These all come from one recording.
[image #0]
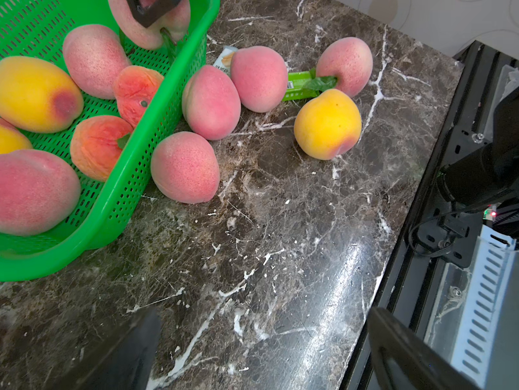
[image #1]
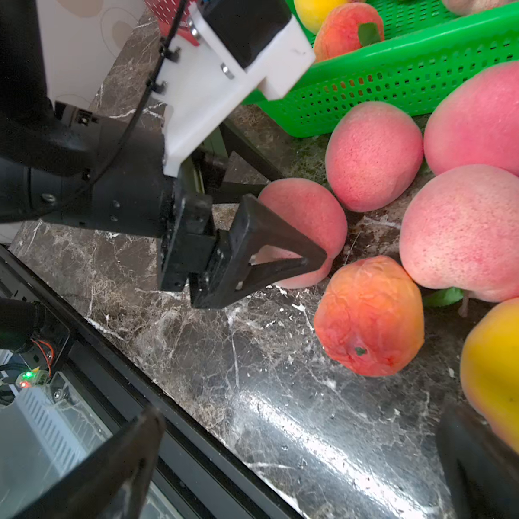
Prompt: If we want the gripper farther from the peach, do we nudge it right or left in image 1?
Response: Left.

